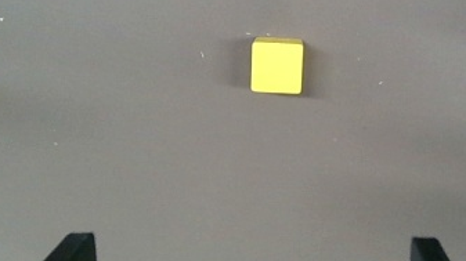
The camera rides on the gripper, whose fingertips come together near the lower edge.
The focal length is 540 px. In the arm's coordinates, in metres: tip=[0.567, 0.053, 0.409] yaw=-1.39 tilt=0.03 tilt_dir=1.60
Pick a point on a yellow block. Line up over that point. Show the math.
Yellow block: at (277, 57)
Spot straight below the gripper: (289, 75)
Gap right in the picture ≈ -0.012 m
Gap up in the picture ≈ 0.018 m
Picture right, in the arm's axes = (cos(yaw), sin(yaw)) = (cos(-1.39), sin(-1.39)) = (0.180, -0.984)
Picture up, in the arm's axes = (-sin(yaw), cos(yaw)) = (0.984, 0.180)
Move = gap right × picture right + gap up × picture up = -0.012 × (0.180, -0.984) + 0.018 × (0.984, 0.180) = (0.016, 0.015) m
Target = tip + move = (0.567, 0.053) + (0.016, 0.015) = (0.583, 0.068) m
Distance to move = √(0.016² + 0.015²) = 0.022 m
Lined up before moving (within 0.02 m)? 0.022 ≥ 0.02, so no
